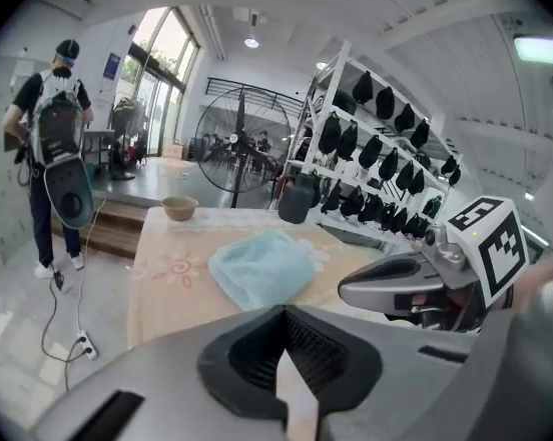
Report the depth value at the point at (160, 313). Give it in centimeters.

around 17.7 cm

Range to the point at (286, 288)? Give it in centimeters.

around 26.6 cm

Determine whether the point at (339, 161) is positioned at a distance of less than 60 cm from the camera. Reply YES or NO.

NO

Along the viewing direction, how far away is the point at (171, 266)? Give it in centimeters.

around 27.1 cm

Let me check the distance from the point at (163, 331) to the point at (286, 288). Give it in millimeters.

around 213 mm

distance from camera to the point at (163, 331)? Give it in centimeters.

around 15.5 cm

